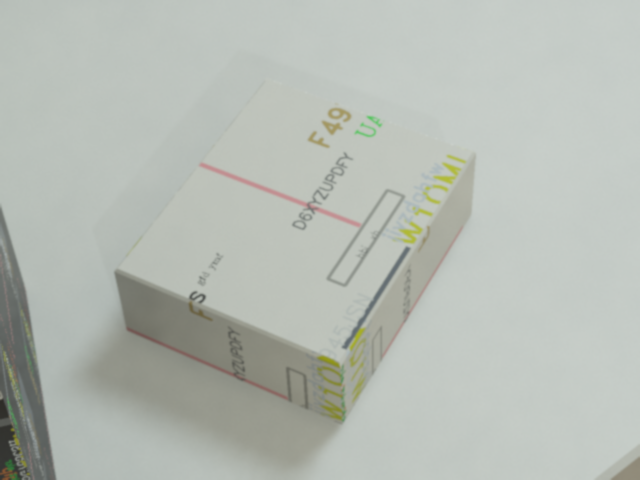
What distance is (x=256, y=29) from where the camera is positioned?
492 millimetres

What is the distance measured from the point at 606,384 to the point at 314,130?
4.28 inches

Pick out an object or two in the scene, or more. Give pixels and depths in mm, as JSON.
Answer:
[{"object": "box", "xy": [298, 247], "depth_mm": 394}]

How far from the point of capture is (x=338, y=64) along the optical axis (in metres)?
0.480

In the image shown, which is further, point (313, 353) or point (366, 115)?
point (366, 115)

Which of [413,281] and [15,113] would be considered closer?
[413,281]

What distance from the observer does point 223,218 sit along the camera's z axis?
401 millimetres

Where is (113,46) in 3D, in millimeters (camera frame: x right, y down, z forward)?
(-69, -64, 489)

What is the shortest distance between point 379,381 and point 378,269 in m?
0.033

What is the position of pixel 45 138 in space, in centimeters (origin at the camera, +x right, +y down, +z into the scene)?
(-8.6, -3.2, 46.2)

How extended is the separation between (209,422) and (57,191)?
0.322 feet

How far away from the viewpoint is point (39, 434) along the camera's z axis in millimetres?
357

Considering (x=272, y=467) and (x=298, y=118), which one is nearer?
(x=272, y=467)

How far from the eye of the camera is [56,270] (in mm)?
428

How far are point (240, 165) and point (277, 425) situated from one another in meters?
0.075

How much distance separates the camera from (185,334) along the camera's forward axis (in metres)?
0.397

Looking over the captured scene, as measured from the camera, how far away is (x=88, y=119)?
467 mm

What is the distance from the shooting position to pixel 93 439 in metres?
0.390
